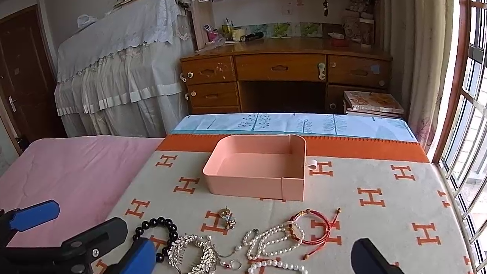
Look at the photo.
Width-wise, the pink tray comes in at 184 mm.
